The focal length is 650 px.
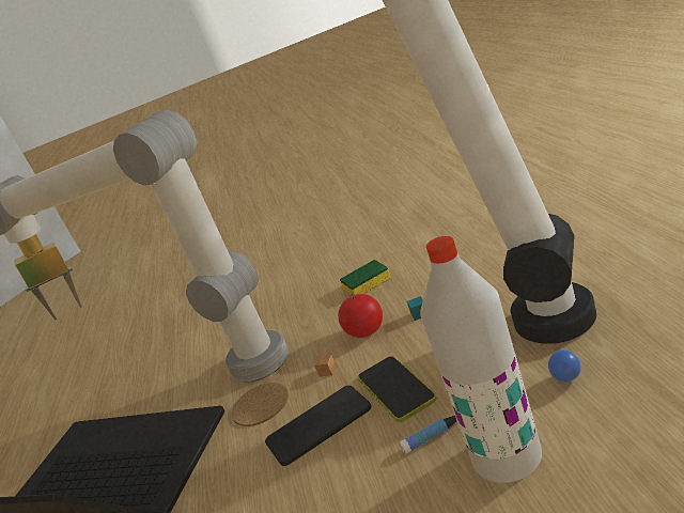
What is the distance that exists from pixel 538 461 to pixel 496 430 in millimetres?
88

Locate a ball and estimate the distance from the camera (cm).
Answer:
(564, 366), 86.3 cm

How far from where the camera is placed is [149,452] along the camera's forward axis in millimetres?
1049

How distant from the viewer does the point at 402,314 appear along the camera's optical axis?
3.849 feet

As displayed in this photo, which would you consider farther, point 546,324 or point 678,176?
point 678,176

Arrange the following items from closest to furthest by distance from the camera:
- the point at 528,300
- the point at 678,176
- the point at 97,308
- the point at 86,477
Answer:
the point at 528,300, the point at 86,477, the point at 678,176, the point at 97,308

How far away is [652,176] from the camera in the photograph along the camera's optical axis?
1300mm

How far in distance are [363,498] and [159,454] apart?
38.0 cm

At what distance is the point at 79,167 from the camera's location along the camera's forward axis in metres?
1.083

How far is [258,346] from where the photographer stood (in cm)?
114.7

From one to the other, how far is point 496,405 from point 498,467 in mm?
95

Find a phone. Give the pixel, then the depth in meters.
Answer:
(397, 388), 0.984 meters

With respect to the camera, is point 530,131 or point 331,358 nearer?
point 331,358

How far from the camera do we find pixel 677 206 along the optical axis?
1173 mm

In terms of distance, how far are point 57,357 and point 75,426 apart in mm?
375

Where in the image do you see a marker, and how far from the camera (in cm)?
[426, 434], 86.9 cm

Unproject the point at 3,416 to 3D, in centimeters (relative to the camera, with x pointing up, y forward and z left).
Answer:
(-33.5, 135.7, 70.9)

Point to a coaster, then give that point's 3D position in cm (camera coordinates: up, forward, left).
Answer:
(260,404), at (-24.6, 107.5, 13.6)

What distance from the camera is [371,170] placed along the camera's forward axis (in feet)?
6.261

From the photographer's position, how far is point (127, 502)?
959 millimetres

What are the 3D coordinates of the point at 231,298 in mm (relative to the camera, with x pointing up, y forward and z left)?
(-70, 1078, 184)
